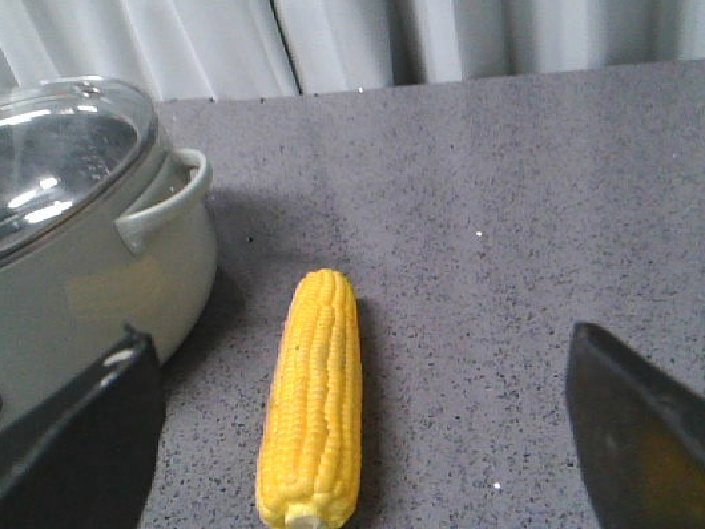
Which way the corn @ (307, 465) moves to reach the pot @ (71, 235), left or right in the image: left.
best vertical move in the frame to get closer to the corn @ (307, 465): down
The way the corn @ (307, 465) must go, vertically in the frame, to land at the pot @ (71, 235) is up.
